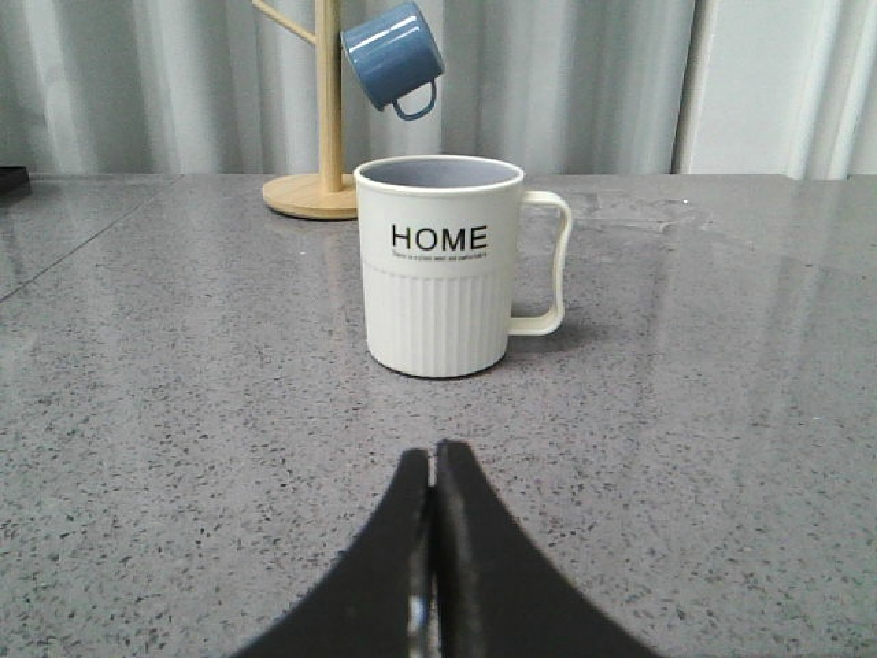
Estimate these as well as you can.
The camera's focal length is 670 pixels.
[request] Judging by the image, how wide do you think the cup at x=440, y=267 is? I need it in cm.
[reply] About 10.3 centimetres across.
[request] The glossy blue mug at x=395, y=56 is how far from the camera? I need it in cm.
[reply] I'd say 55.3 centimetres.
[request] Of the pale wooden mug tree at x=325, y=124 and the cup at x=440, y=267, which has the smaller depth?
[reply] The cup, by the look of it.
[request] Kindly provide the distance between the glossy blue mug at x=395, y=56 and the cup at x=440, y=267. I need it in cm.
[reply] Looks like 31.1 centimetres.
